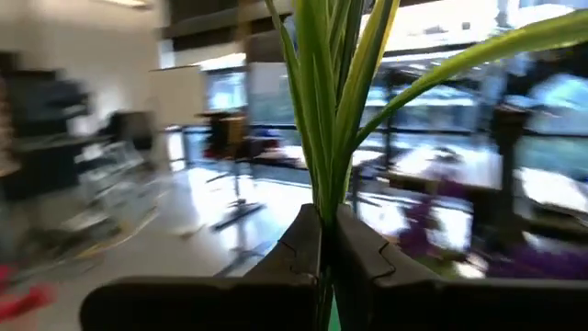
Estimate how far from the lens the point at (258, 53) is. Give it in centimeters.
Maybe 348.8 centimeters.
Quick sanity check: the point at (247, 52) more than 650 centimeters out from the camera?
no
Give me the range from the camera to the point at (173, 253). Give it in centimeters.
Its depth is about 244.2 centimeters.
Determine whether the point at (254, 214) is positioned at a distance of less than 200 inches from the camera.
yes
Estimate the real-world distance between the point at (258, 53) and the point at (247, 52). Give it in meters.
Estimated: 0.143 meters.
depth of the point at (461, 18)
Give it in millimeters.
Looks like 2653 millimeters.
